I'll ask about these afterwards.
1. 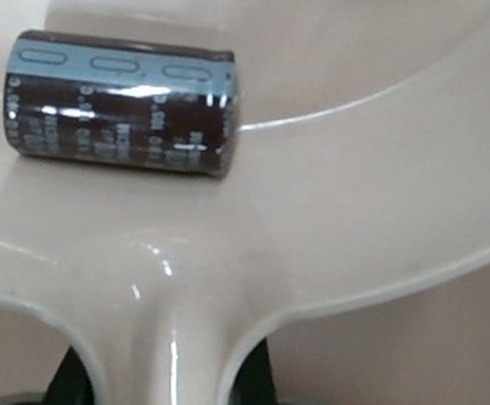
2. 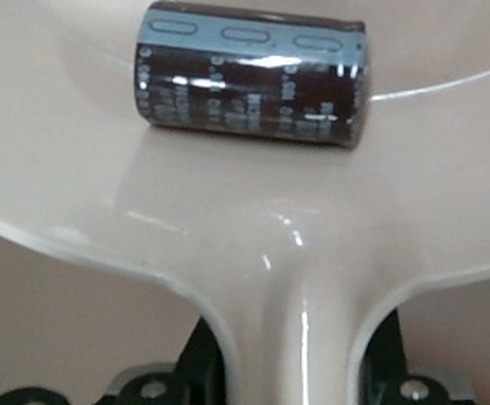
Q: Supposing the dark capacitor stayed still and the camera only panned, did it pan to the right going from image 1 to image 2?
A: no
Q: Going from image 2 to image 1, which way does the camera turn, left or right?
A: right
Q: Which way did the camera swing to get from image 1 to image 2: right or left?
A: left
